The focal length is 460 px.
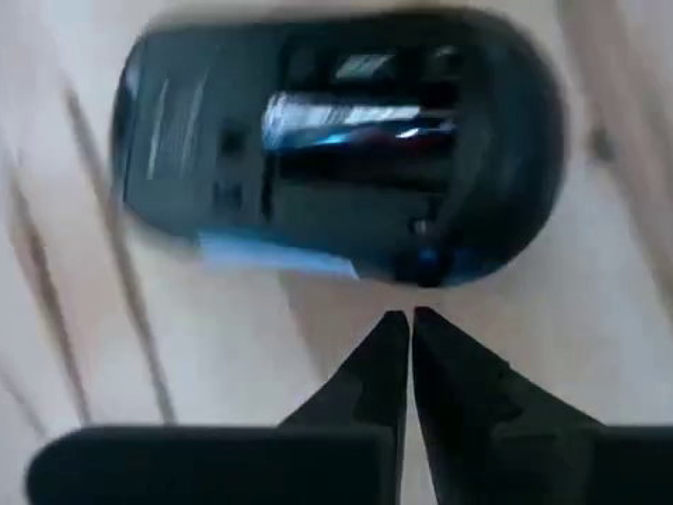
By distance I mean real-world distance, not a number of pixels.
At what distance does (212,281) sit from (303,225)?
0.055 metres

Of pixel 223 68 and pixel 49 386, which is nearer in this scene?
pixel 223 68

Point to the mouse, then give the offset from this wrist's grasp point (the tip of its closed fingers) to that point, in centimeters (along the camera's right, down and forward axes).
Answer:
(345,140), offset (-1.7, -4.1, -1.6)

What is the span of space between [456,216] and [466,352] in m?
0.026

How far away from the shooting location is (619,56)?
105mm

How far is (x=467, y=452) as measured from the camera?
65mm

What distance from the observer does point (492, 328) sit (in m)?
0.118

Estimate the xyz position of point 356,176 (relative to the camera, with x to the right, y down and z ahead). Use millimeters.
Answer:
(4, -15, 91)

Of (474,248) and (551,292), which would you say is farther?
(551,292)

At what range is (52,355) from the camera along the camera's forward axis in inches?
6.21

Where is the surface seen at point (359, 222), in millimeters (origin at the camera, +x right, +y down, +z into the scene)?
(5, -6, 92)

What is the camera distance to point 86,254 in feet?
0.496

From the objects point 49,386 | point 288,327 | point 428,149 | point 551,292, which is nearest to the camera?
point 428,149

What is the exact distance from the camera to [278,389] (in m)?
0.137

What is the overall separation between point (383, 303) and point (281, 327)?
32 mm

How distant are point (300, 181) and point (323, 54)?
2.7cm

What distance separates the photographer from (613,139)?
0.350ft

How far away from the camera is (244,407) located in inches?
5.52
